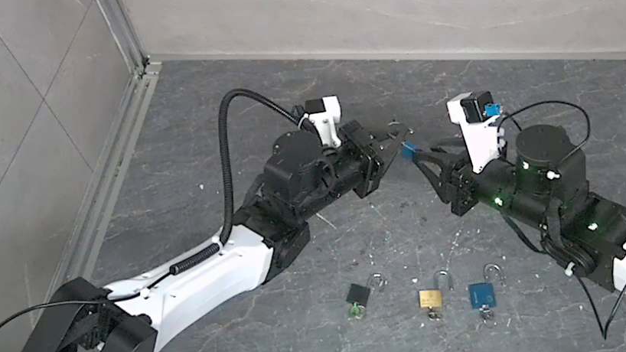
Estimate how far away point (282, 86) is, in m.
1.187
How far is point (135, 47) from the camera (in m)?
1.217
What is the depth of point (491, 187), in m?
0.660
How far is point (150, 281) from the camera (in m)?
0.499
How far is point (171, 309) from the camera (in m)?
0.481
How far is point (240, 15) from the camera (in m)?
1.166
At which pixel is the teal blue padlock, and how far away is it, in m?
(482, 293), 0.887 m
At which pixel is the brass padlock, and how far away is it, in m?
(432, 297), 0.896 m
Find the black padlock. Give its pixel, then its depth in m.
(357, 295), 0.883 m
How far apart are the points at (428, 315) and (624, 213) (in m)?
0.400
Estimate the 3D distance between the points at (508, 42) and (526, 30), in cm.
4.7
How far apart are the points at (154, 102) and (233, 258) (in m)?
0.693
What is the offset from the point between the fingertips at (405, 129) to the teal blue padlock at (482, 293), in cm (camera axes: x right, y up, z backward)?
12.7, -26.4, -9.3
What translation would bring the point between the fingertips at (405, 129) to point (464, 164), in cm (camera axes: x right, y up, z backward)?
6.7, -3.8, 10.9
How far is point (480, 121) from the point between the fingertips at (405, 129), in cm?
16.8
